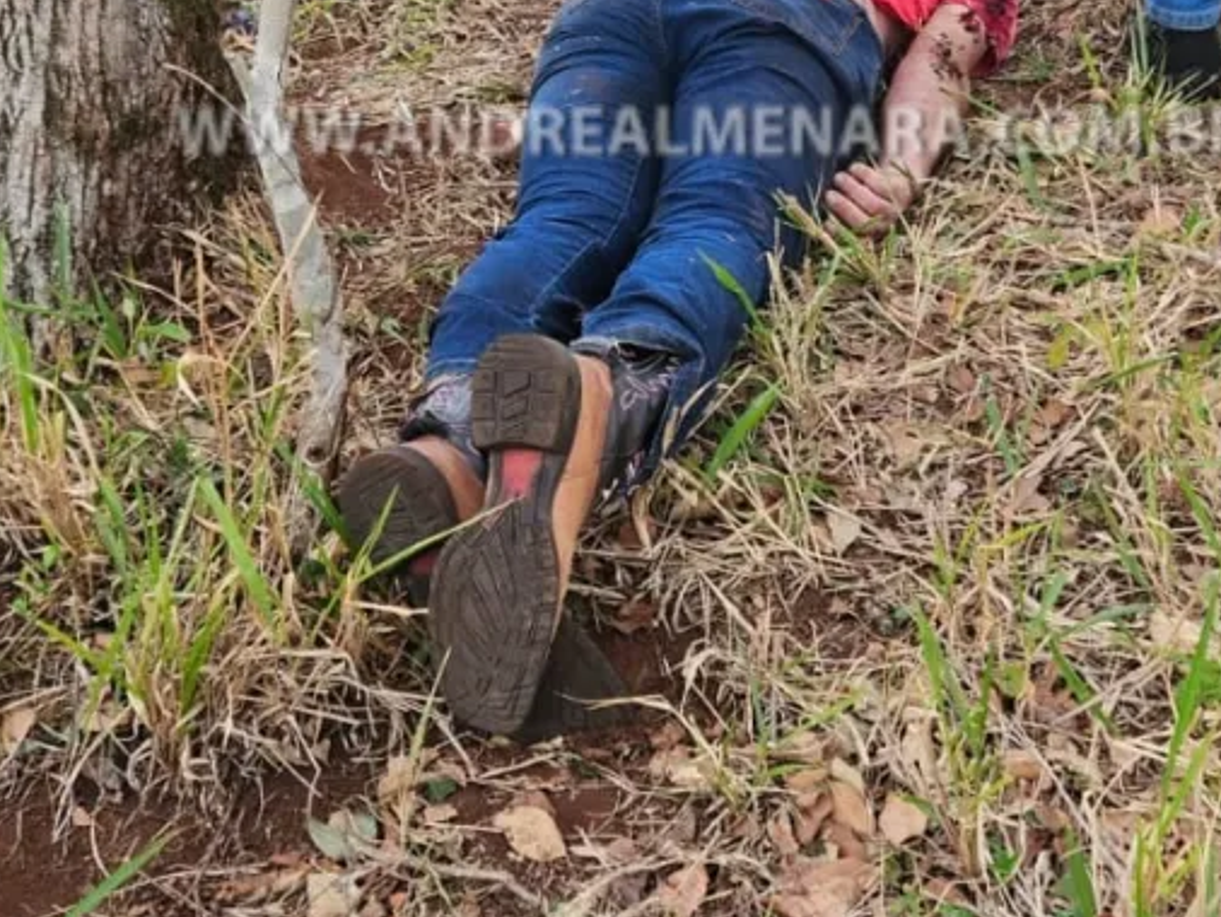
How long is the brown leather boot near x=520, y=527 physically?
The maximum extent of the brown leather boot near x=520, y=527 is roughly 0.33 m.
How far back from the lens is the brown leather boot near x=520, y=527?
From the look of it, the brown leather boot near x=520, y=527 is 1.81 m from the camera.
